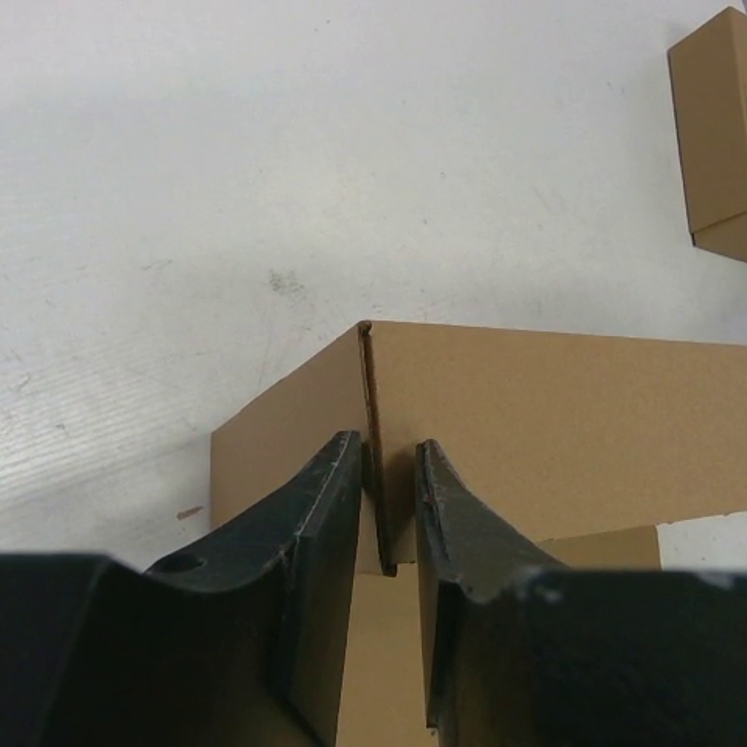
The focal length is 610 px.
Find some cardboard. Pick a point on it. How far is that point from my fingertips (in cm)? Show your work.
Where the fingertips would meet: at (385, 451), depth ≈ 14.9 cm
Cardboard: at (584, 434), depth ≈ 17.2 cm
Forward = object depth − fingertip depth = 17.2 − 14.9 = 2.3 cm
Right of the fingertips ≈ 5.5 cm
Down from the fingertips ≈ -0.2 cm
Straight-line distance = √(forward² + right² + down²) = √(2.3² + 5.5² + (-0.2)²) = 6.0 cm
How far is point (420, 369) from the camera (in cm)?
15.3
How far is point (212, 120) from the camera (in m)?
0.33
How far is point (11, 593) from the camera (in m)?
0.03
